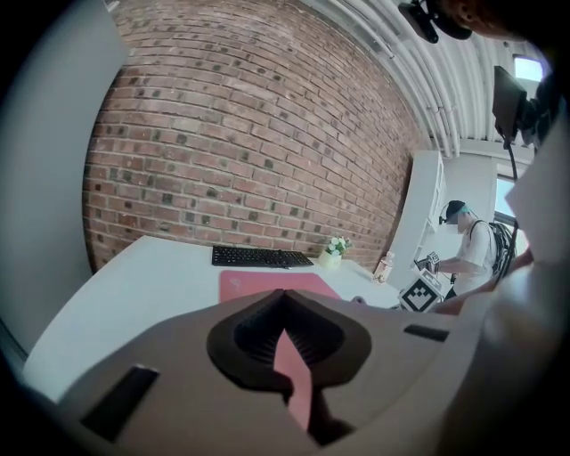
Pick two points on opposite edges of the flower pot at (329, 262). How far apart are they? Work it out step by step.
True size ~ 11.7 cm
Edges: (319, 257), (340, 264)
Size in pixels = sqrt((340 - 319)**2 + (264 - 257)**2) = 22 px
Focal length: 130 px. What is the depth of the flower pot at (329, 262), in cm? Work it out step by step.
Depth = focal length * true size / size in pixels = 130 * 11.7 / 22 = 69.1 cm
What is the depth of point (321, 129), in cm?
58.4
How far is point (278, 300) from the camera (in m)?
0.095
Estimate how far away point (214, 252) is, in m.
0.466
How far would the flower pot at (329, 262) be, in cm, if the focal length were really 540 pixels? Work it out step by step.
Depth = focal length * true size / size in pixels = 540 * 11.7 / 22 = 287.2 cm
